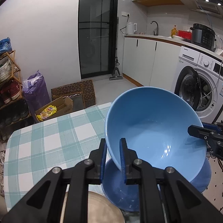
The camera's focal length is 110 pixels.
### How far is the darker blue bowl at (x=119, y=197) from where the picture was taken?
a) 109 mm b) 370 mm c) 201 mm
c

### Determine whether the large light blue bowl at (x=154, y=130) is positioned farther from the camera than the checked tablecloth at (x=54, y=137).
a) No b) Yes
a

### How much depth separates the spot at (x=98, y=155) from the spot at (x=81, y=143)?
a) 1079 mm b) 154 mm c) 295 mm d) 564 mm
c

